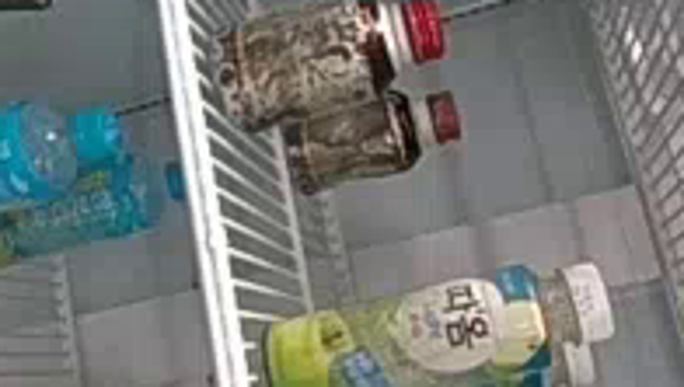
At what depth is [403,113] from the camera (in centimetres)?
54.8

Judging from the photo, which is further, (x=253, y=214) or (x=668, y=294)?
(x=668, y=294)

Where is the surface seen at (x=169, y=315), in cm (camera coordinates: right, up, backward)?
(-16.7, -11.8, -72.4)

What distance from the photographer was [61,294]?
735 millimetres

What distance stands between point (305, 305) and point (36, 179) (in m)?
0.194

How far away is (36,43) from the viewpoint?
0.600 metres

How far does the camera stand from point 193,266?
728 mm

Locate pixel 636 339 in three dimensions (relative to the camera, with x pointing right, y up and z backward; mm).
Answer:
(249, -125, -642)

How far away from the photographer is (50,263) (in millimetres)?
731

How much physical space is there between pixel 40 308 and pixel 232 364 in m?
0.412

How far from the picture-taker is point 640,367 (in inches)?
25.03

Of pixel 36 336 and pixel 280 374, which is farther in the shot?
pixel 36 336

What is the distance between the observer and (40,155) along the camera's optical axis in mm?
450

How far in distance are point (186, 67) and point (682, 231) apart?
40.0 cm

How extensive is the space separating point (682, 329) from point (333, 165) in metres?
0.326

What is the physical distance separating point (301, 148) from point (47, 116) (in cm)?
17.7

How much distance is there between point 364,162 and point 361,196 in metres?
0.169

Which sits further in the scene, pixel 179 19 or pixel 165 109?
pixel 165 109

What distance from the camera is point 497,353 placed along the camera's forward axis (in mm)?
368

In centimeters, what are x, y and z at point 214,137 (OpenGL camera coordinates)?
(-7.2, 3.1, -42.5)

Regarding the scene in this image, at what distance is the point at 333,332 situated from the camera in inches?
15.30
